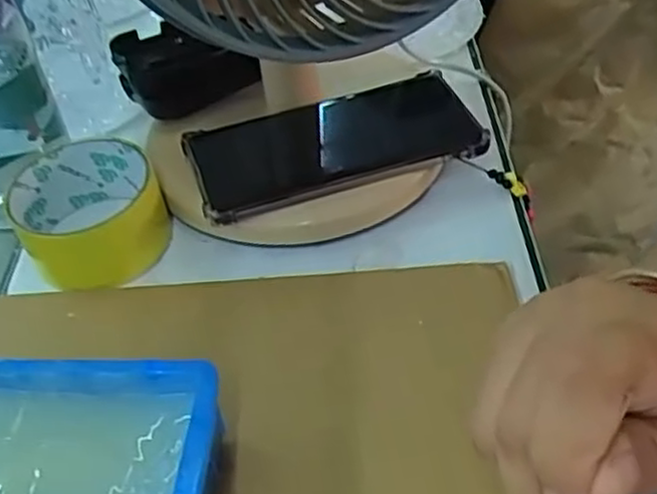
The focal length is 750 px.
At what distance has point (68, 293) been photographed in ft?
1.353

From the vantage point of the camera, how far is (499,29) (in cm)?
85.1

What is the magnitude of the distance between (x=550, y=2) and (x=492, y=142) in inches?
18.32

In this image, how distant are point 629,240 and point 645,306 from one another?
2.753 feet

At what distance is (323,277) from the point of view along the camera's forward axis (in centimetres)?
40.6

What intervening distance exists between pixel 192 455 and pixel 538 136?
773mm

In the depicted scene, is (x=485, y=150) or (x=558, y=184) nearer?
(x=485, y=150)

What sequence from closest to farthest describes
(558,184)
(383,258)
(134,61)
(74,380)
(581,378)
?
1. (581,378)
2. (74,380)
3. (383,258)
4. (134,61)
5. (558,184)

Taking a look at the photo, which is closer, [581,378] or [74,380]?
[581,378]

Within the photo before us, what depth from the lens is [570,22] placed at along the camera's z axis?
2.789 ft

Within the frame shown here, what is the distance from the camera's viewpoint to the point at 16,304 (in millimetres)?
413

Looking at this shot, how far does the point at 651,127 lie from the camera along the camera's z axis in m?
0.945

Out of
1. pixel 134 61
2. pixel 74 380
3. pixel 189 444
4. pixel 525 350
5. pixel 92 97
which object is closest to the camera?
pixel 525 350

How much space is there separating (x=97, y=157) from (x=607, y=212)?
28.20 inches

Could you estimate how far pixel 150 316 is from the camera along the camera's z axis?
1.315 feet

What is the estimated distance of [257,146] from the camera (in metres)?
0.477

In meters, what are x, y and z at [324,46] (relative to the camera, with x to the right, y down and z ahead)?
(-0.002, -0.086, 0.324)

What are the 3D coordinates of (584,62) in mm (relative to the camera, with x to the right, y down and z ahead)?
(292, -211, 871)

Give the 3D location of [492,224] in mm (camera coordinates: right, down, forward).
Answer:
(91, -13, 422)

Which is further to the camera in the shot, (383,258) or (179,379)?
(383,258)

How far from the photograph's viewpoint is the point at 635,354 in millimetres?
188

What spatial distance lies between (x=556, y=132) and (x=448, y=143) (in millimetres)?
491

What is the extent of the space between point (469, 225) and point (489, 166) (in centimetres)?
4.0
